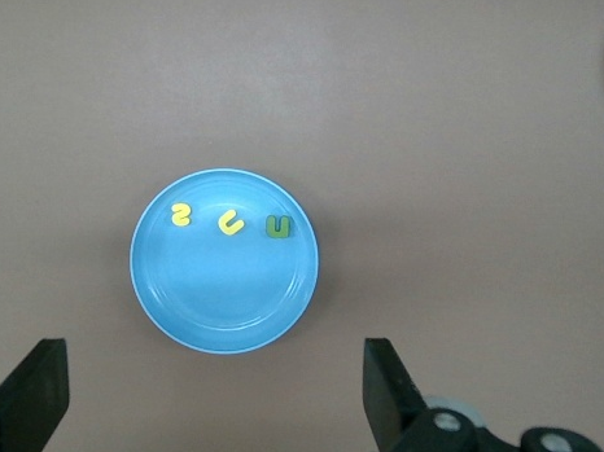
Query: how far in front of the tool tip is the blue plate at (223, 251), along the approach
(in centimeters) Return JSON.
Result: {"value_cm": 37.8}
